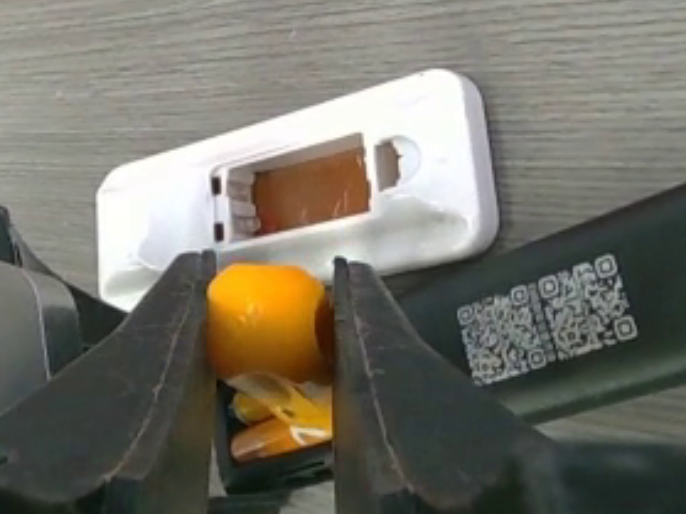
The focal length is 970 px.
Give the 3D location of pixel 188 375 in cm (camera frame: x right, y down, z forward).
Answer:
(-1.6, 1.2, 10.0)

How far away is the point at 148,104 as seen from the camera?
31.8cm

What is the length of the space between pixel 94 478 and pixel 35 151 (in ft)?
0.979

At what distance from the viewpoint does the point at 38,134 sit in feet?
1.140

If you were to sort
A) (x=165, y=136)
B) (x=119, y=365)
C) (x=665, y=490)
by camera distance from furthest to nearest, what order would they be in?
1. (x=165, y=136)
2. (x=119, y=365)
3. (x=665, y=490)

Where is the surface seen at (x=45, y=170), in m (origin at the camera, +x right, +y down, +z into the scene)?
(-0.108, -0.031, 0.344)

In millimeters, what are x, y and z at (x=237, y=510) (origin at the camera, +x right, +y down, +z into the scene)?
(-27, 63, 249)

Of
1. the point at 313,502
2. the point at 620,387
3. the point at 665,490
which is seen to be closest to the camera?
the point at 665,490

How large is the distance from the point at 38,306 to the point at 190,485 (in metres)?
0.049

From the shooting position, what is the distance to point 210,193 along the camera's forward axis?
27.1 cm

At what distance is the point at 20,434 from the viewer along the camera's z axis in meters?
0.081

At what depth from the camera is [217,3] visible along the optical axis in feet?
1.001

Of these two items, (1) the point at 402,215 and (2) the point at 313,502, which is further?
(2) the point at 313,502

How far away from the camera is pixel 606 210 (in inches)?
9.14

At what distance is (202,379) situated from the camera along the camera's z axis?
3.77 inches

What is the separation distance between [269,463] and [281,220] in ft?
0.216

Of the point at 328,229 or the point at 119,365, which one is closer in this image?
the point at 119,365

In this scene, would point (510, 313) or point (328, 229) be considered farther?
point (328, 229)

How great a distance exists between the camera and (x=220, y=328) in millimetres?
122

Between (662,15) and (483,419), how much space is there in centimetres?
17.0

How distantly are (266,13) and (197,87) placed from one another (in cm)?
3.4

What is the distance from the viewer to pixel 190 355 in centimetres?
10.4
